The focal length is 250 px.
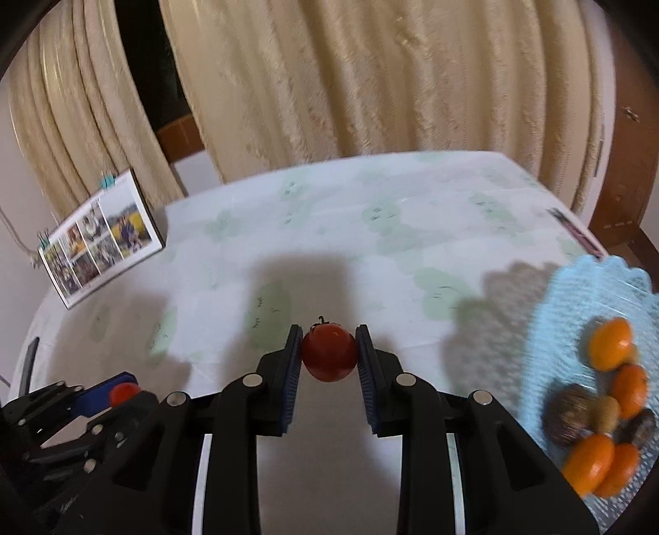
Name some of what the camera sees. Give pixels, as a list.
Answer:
- light blue lacy plastic basket (592, 288)
- small dark stem (322, 322)

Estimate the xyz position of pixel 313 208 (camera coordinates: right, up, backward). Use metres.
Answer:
(-0.016, 0.077, -0.310)

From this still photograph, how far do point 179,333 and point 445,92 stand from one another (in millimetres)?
730

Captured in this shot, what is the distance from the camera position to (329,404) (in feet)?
0.478

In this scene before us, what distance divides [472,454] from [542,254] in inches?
9.11

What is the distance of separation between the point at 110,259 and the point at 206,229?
193 mm

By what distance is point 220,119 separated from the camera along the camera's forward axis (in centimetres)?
48.3

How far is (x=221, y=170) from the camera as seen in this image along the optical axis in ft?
1.786

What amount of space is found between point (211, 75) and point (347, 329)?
603mm

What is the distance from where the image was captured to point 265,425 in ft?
0.207

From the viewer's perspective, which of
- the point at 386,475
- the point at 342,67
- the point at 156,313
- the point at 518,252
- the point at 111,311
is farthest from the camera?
the point at 342,67

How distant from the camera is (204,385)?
0.169m

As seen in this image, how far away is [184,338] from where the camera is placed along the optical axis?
20.6 centimetres

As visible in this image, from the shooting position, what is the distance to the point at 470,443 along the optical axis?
0.170 ft

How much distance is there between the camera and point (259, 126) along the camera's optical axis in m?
0.517

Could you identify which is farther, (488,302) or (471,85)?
(471,85)

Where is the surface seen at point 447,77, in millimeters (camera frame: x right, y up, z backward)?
(306, 486, -443)

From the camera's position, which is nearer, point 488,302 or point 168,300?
point 488,302
